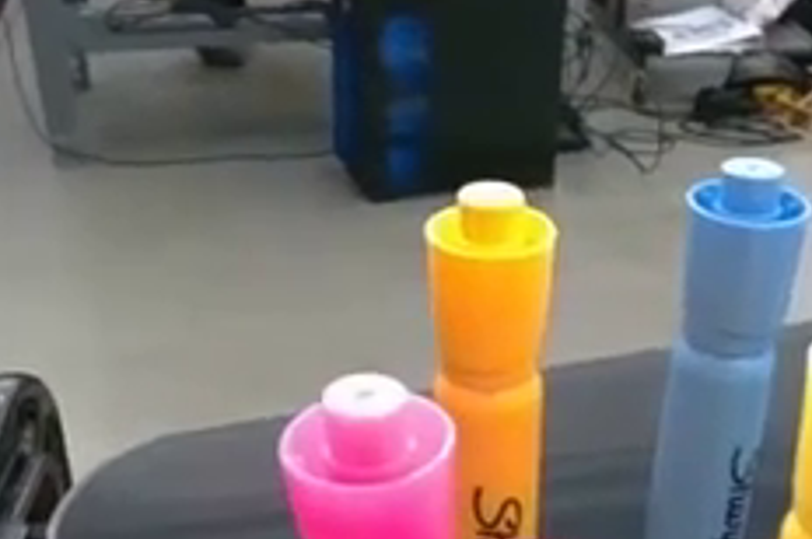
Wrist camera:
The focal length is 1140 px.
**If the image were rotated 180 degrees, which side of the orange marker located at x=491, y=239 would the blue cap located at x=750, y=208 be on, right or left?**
left

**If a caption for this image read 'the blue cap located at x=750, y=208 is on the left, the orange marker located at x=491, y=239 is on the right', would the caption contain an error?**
yes

